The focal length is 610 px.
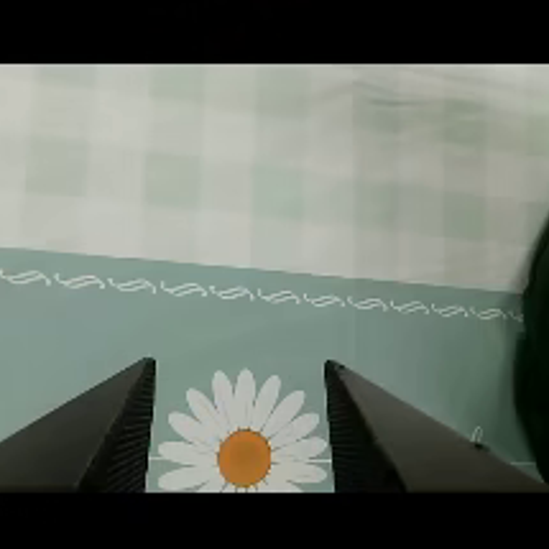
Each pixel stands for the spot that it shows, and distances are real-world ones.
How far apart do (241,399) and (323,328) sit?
80mm

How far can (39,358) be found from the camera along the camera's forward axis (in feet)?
1.272

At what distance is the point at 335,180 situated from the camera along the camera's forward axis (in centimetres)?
47.1

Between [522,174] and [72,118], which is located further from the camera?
[522,174]

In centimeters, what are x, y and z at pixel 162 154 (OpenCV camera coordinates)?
(-7.9, -8.5, 43.2)

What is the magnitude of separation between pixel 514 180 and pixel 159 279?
1.010 ft

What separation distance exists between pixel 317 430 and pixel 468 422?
12.4cm

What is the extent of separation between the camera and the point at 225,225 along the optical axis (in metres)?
0.439

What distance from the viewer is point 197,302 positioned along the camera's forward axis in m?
0.425

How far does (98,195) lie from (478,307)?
0.303 metres

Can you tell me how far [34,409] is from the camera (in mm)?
383

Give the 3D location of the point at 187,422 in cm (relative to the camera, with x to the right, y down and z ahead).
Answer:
(-5.8, 10.0, 41.0)

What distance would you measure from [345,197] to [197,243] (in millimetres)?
121

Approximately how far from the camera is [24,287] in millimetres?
392

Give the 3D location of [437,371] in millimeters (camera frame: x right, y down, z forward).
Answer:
(125, 74, 473)

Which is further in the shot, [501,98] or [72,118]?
[501,98]

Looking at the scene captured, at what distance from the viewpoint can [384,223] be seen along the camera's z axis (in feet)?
1.567

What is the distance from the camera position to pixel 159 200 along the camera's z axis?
427mm

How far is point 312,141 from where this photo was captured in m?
0.469

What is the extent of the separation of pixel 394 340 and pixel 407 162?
14.2 cm
